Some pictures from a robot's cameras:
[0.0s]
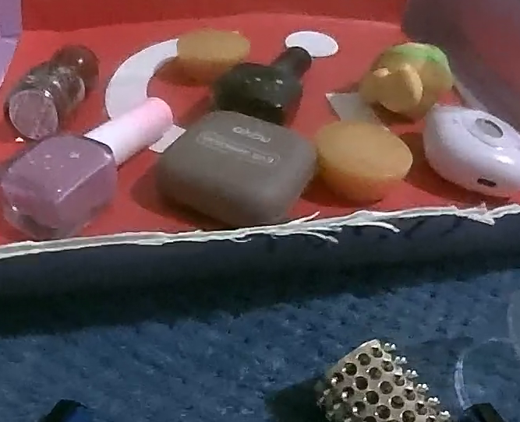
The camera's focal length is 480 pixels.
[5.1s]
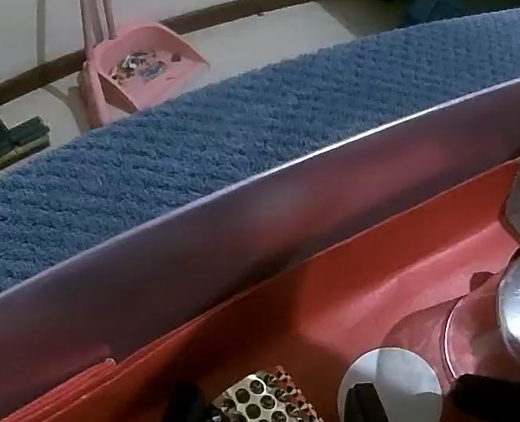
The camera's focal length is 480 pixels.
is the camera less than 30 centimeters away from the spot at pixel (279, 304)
yes

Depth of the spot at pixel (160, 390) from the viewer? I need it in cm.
11.5 centimeters

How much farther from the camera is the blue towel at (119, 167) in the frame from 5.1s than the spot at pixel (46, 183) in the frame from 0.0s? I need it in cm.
2.7 centimeters

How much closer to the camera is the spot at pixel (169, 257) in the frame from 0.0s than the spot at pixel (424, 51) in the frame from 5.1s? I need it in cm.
10.5 centimeters

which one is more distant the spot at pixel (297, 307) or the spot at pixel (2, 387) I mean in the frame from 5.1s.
the spot at pixel (297, 307)

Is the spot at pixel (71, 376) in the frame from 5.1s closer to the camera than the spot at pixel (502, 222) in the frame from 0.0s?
yes

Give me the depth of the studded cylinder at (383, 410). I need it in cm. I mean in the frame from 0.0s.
10.3 centimeters

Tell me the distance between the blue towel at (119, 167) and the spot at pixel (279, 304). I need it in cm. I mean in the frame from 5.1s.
8.2 centimeters

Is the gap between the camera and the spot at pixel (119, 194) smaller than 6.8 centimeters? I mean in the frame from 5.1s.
no

